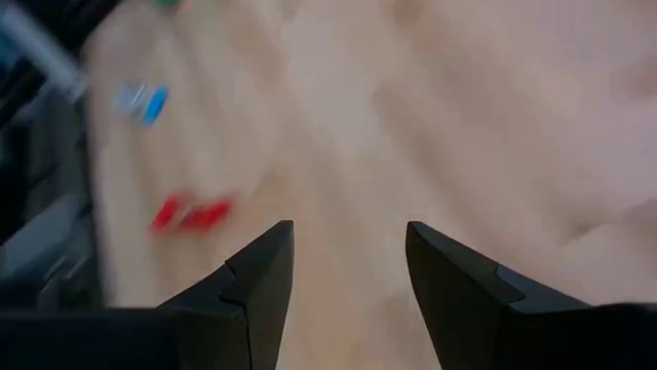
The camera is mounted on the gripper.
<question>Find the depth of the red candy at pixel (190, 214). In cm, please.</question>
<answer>29.2 cm.</answer>
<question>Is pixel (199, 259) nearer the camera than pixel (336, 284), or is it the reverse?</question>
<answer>Pixel (336, 284).</answer>
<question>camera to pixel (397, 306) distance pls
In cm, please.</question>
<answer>20.8 cm.</answer>
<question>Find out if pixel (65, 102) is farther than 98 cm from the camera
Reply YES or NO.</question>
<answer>NO.</answer>
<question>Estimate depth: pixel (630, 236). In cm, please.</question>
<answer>16.9 cm.</answer>
